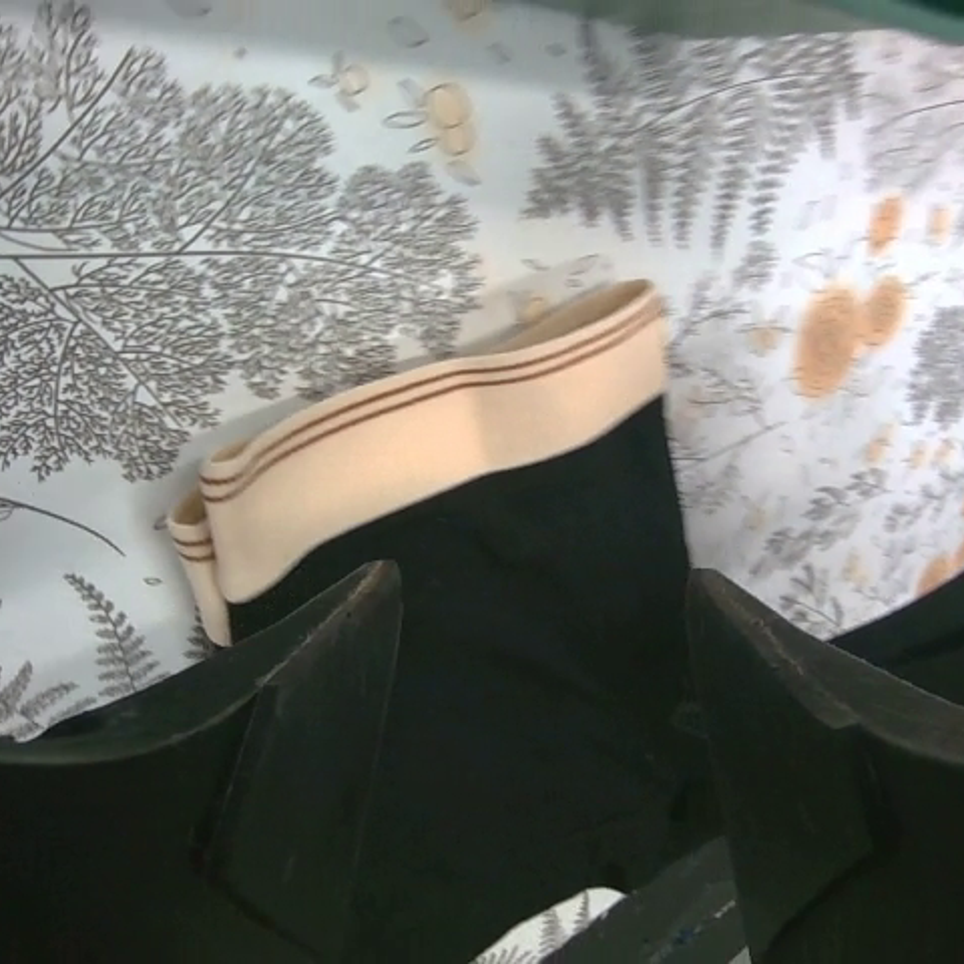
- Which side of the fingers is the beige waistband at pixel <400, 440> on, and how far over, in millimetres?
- Left by 35 millimeters.
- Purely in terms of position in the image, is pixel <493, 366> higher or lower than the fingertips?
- Higher.
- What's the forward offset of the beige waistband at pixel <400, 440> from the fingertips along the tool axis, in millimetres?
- 52 millimeters.
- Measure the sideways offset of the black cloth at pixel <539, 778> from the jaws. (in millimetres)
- Left by 2 millimeters.
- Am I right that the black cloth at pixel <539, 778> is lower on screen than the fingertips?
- Yes.
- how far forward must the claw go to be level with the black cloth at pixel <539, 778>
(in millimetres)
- 17 millimeters.
